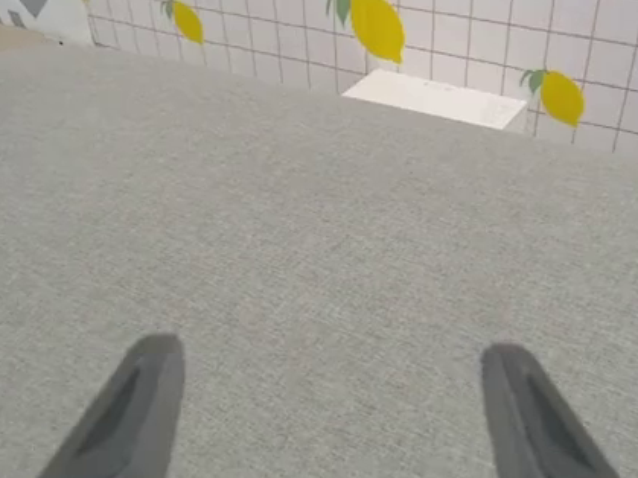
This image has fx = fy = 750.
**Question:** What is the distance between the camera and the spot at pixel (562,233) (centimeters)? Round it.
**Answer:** 33

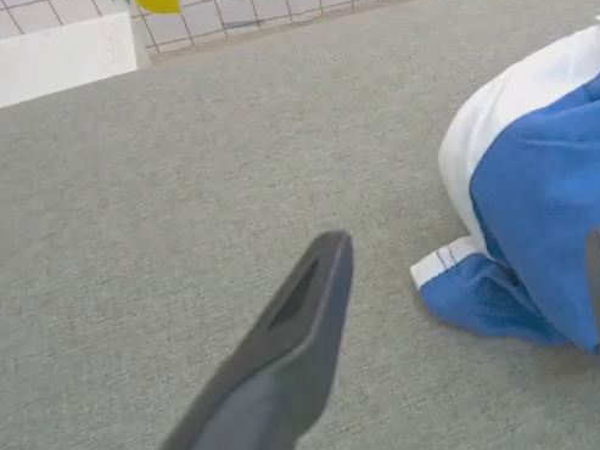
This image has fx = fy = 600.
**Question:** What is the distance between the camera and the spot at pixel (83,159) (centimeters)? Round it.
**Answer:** 34

